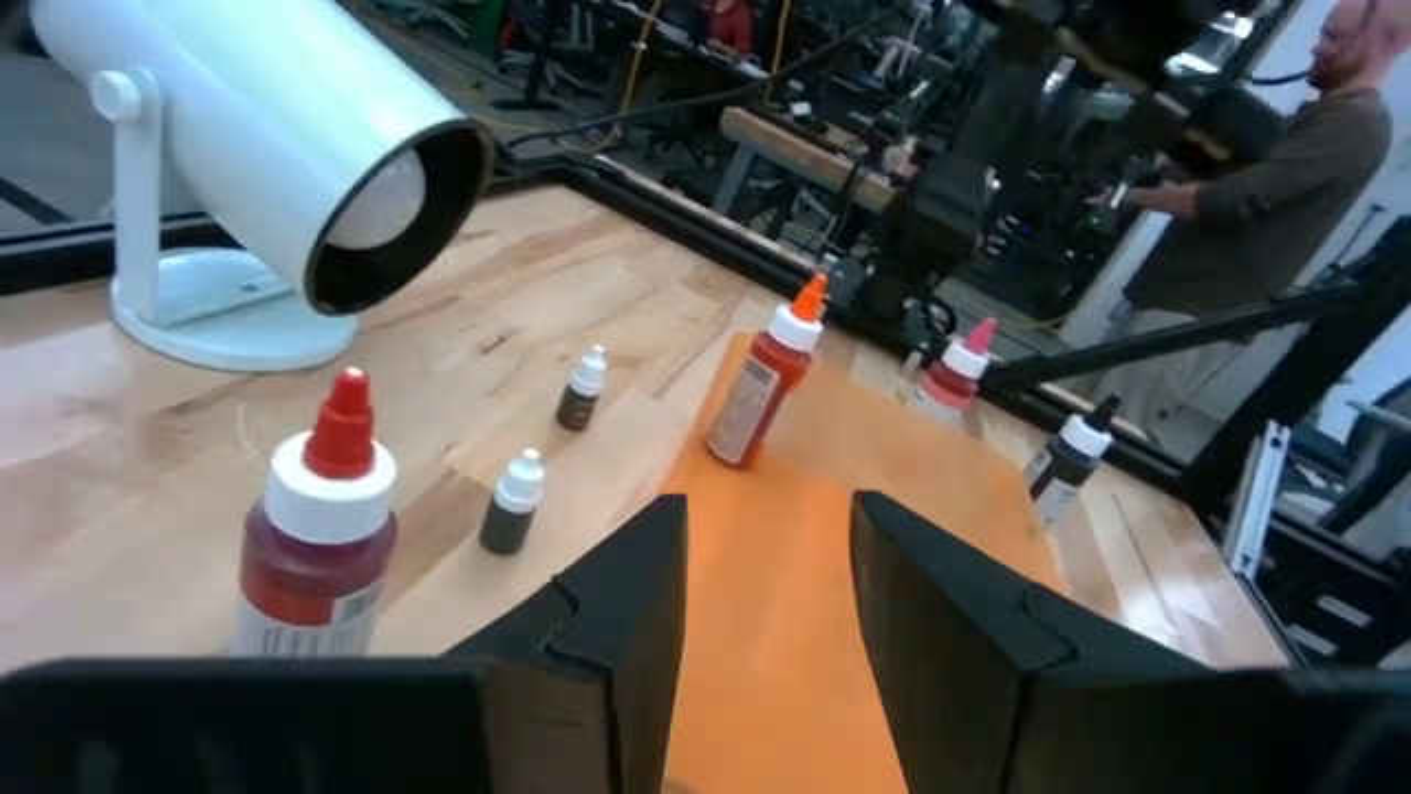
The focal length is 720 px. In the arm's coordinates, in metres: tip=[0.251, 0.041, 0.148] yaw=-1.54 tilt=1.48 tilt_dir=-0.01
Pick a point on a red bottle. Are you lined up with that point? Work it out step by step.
Red bottle: at (320, 526)
Spot straight below the gripper: below the image
Offset right in the image ≈ -0.080 m
Offset up in the image ≈ 0.045 m
Image right, in the arm's axes = (cos(yaw), sin(yaw)) = (cos(-1.54), sin(-1.54)) = (0.031, -1.000)
Image up, in the arm's axes = (-sin(yaw), cos(yaw)) = (1.000, 0.031)
Move = offset right × image right + offset up × image up = -0.080 × (0.031, -1.000) + 0.045 × (1.000, 0.031) = (0.043, 0.081) m
Target = tip + move = (0.251, 0.041) + (0.043, 0.081) = (0.294, 0.122) m
Length of the move = √(0.043² + 0.081²) = 0.092 m
Lined up (within 0.02 m)? 0.092 ≥ 0.02, so no
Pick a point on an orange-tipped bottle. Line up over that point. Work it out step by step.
Orange-tipped bottle: at (781, 351)
Spot straight below the gripper: below the image
Offset right in the image ≈ 0.056 m
Offset up in the image ≈ 0.272 m
Image right, in the arm's axes = (cos(yaw), sin(yaw)) = (cos(-1.54), sin(-1.54)) = (0.031, -1.000)
Image up, in the arm's axes = (-sin(yaw), cos(yaw)) = (1.000, 0.031)
Move = offset right × image right + offset up × image up = 0.056 × (0.031, -1.000) + 0.272 × (1.000, 0.031) = (0.274, -0.048) m
Target = tip + move = (0.251, 0.041) + (0.274, -0.048) = (0.525, -0.007) m
Length of the move = √(0.274² + (-0.048)²) = 0.278 m
Lined up already (within 0.02 m)? 0.278 ≥ 0.02, so no
